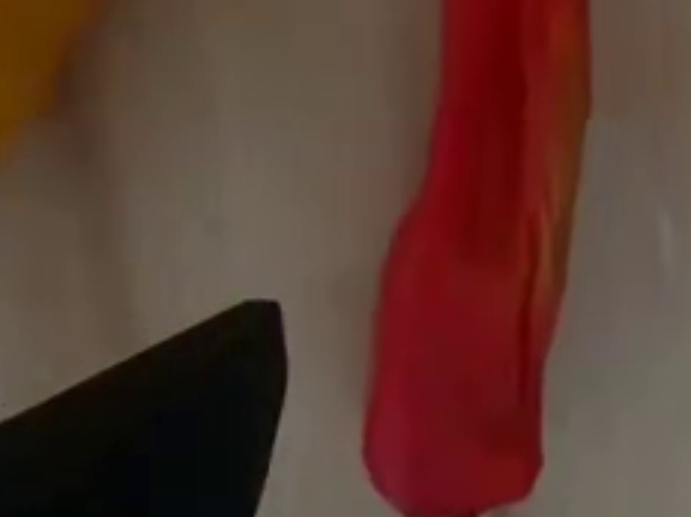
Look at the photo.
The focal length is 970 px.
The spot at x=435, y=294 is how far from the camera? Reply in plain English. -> From where the picture was taken, the spot at x=435, y=294 is about 16 centimetres away.
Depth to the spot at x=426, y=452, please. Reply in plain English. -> From where the picture was taken, the spot at x=426, y=452 is about 17 centimetres away.
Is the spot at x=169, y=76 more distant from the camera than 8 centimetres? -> Yes.
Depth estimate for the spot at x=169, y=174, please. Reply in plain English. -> The spot at x=169, y=174 appears at a camera distance of 19 centimetres.
